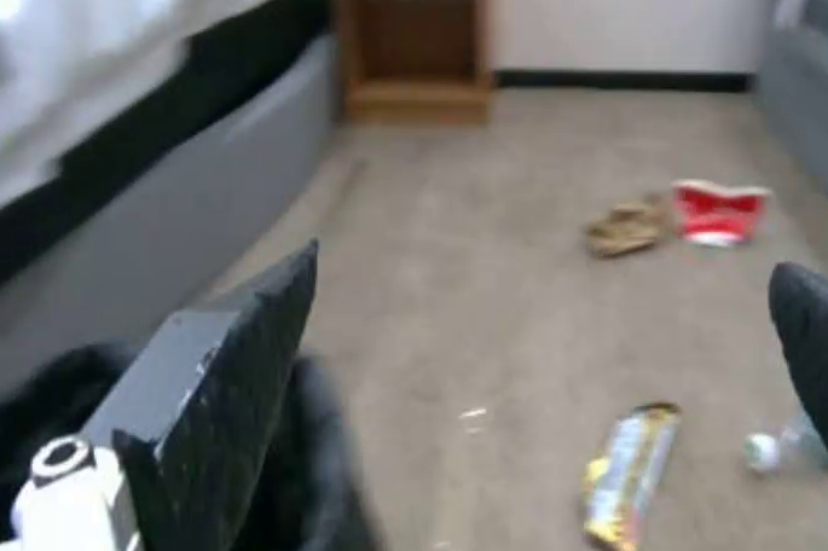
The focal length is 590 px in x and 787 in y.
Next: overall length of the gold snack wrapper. 163 mm.
